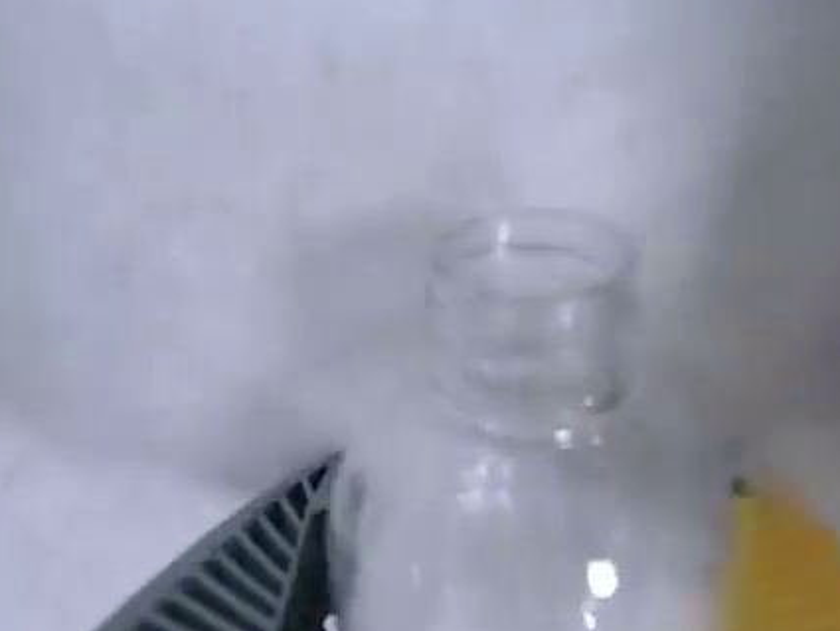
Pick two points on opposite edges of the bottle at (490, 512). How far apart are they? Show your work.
Physical size: about 3.6 cm
Endpoints: (331, 512), (631, 512)
Size in pixels = 631 - 331 = 300 px
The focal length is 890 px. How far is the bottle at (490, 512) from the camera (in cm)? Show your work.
Depth = focal length * physical size / size in pixels = 890 * 3.6 / 300 = 10.7 cm
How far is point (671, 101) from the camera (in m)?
0.094
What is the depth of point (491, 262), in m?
0.101
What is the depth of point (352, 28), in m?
0.090
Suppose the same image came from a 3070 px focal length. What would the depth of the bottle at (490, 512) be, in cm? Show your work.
Depth = focal length * physical size / size in pixels = 3070 * 3.6 / 300 = 36.8 cm
